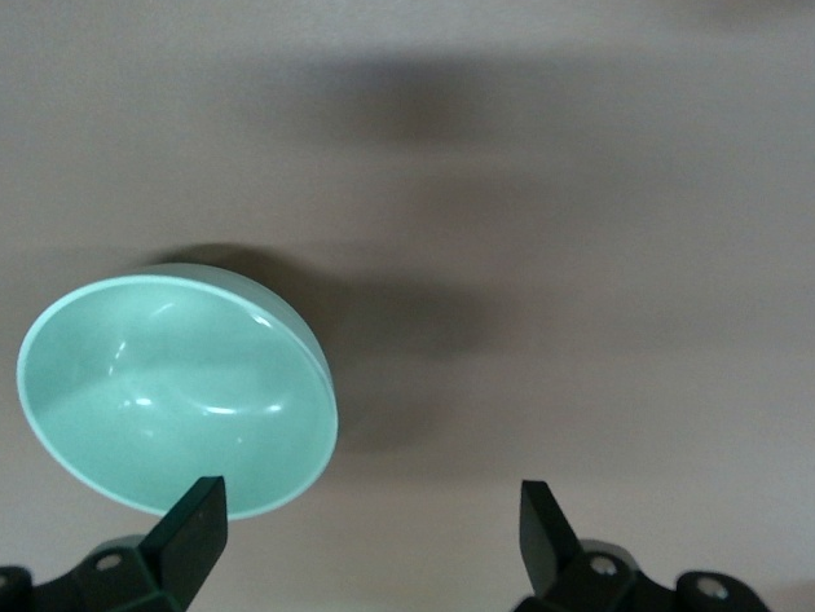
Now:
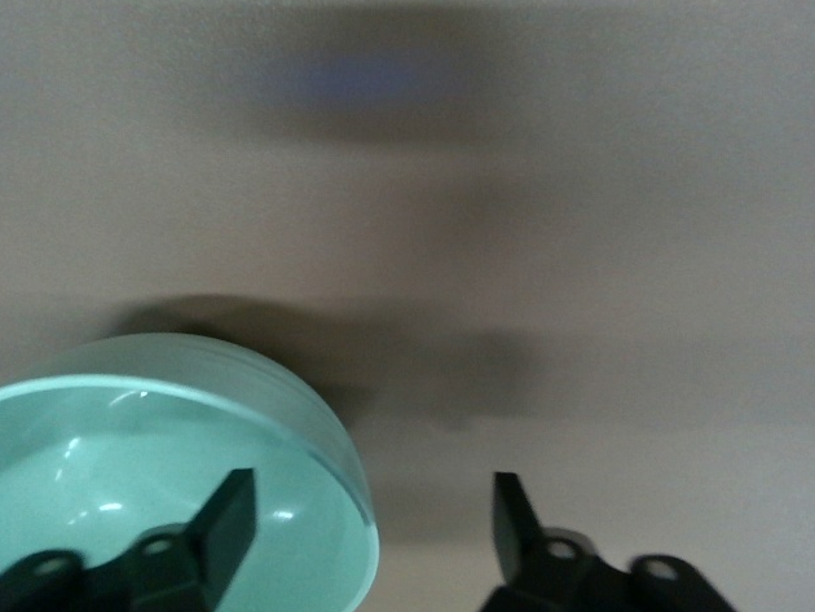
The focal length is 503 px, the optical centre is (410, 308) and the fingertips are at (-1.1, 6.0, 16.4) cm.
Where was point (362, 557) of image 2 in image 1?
[328, 437]
